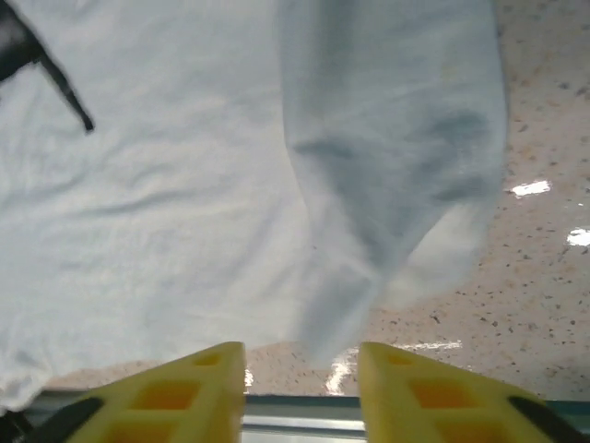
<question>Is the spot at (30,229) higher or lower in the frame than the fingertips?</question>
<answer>The spot at (30,229) is higher in the frame.</answer>
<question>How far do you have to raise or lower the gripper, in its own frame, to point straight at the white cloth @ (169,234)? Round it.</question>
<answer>Move 0.03 metres down.</answer>
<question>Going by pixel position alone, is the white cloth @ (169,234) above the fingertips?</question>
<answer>Yes.</answer>
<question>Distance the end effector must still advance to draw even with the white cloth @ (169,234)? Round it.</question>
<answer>0.12 metres from the fingertips.</answer>
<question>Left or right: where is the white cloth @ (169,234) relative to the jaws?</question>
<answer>Left.</answer>
